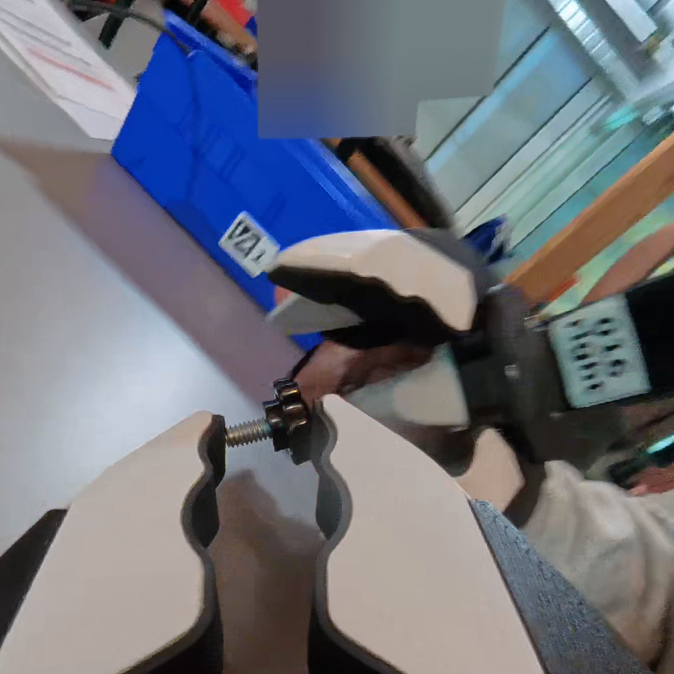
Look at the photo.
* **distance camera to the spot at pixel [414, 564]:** 8 cm.
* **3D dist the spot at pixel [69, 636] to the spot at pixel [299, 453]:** 8 cm.
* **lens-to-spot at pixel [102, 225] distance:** 35 cm.
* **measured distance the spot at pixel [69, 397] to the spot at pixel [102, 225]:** 17 cm.
